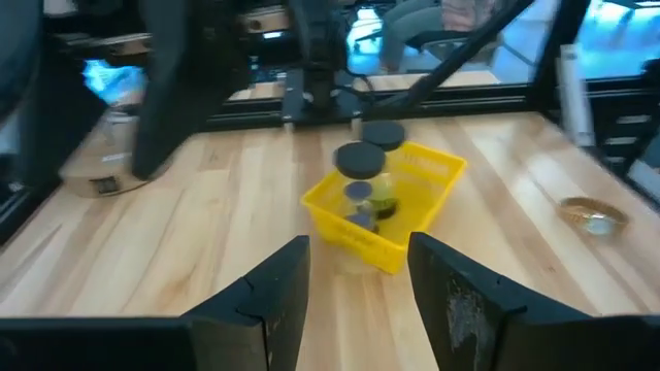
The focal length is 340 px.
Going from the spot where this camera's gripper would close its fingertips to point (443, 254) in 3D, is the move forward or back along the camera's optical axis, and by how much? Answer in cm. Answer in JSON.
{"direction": "back", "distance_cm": 2.2}

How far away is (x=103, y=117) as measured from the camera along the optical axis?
0.626 ft

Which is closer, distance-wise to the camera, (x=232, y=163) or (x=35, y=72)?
(x=35, y=72)

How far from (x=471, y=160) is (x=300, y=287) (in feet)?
1.393

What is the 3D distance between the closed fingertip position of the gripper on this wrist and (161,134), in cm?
9.8

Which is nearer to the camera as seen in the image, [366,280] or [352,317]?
[352,317]

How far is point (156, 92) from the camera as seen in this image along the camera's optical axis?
139mm

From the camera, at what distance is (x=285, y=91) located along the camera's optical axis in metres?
0.585

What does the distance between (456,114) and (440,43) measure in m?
1.795

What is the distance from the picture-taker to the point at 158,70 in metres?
0.141

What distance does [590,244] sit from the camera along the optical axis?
336mm

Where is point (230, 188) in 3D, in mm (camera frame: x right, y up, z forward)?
(-130, 1, 427)

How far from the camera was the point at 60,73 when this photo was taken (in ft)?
0.545

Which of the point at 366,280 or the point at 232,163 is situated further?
the point at 232,163

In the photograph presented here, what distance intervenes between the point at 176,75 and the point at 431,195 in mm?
311

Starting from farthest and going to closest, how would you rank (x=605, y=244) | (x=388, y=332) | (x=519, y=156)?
(x=519, y=156) → (x=605, y=244) → (x=388, y=332)

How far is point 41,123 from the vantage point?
15.2 centimetres

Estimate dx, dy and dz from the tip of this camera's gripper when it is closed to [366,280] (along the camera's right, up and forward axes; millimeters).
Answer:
(22, -67, 204)

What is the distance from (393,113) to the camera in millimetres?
546

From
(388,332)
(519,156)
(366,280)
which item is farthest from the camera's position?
(519,156)

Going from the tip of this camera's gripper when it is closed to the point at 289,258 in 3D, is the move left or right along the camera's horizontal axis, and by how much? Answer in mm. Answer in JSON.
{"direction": "left", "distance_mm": 21}

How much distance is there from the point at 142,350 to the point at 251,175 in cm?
42.1

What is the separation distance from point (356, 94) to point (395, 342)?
40.0 centimetres

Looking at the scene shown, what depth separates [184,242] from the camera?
35.8 centimetres

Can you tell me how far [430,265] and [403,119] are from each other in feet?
1.611

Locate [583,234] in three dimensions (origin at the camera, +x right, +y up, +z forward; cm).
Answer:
(26.4, -4.8, 34.7)

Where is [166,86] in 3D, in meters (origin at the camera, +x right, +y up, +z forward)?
(-0.070, 0.043, 0.140)
